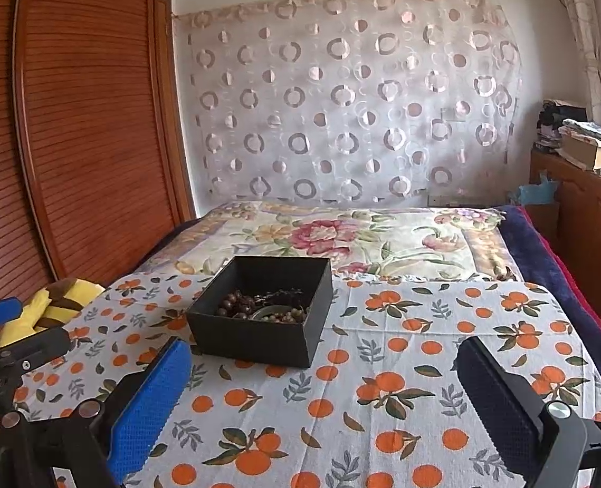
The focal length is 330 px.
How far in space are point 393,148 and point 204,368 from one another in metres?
1.986

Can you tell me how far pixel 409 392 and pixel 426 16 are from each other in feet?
7.121

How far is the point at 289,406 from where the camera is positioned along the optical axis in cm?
25.7

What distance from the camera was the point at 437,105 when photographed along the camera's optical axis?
1.807 meters

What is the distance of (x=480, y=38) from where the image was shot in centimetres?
152.8

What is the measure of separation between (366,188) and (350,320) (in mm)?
1902

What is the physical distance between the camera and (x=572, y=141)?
4.073 feet

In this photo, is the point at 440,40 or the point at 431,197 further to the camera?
the point at 431,197

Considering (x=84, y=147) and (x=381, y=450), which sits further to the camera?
(x=84, y=147)

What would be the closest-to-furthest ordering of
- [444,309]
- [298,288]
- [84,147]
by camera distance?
[444,309], [298,288], [84,147]

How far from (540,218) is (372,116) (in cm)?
121.7

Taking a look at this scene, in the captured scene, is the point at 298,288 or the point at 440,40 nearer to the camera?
the point at 298,288

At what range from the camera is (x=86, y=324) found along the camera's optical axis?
0.396 metres

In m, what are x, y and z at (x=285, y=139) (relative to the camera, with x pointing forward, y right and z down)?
(2.149, -0.107, -0.716)

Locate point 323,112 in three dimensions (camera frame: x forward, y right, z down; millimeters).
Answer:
(2012, 139, -865)

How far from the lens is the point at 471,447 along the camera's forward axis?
0.185 meters

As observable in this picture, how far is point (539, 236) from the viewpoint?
0.995 metres

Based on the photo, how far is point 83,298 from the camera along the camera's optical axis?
1.967 feet

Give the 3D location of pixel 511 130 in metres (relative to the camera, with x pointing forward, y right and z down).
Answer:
(1.721, 1.371, -0.761)

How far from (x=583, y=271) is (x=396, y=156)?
136.8 cm

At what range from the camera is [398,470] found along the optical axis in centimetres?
18.4

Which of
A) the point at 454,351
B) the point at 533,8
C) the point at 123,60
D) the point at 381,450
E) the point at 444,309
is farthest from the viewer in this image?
the point at 533,8

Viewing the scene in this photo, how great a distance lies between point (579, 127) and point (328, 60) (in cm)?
156.1
